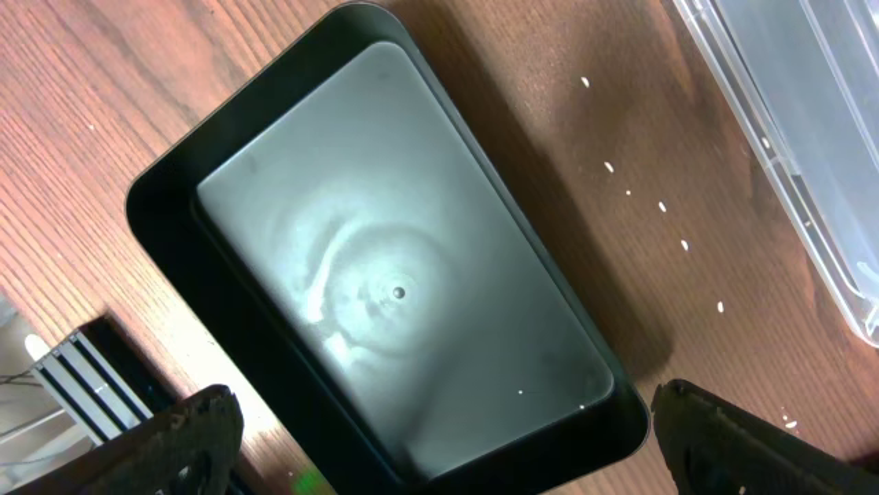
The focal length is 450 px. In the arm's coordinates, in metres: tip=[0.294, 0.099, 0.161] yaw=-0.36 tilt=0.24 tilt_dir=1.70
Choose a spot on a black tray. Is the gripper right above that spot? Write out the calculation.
Black tray: at (331, 227)
Spot straight below the gripper: (475, 237)
Gap right in the picture ≈ -0.087 m
Gap up in the picture ≈ 0.002 m
Picture right, in the arm's axes = (cos(yaw), sin(yaw)) = (cos(-0.36), sin(-0.36)) = (0.936, -0.352)
Picture up, in the arm's axes = (-sin(yaw), cos(yaw)) = (0.352, 0.936)
Move = gap right * picture right + gap up * picture up = -0.087 * (0.936, -0.352) + 0.002 * (0.352, 0.936) = (-0.081, 0.032) m
Target = tip + move = (0.294, 0.099) + (-0.081, 0.032) = (0.213, 0.131) m
Length of the move = sqrt((-0.081)^2 + 0.032^2) = 0.087 m
Lined up (within 0.02 m)? 0.087 >= 0.02, so no
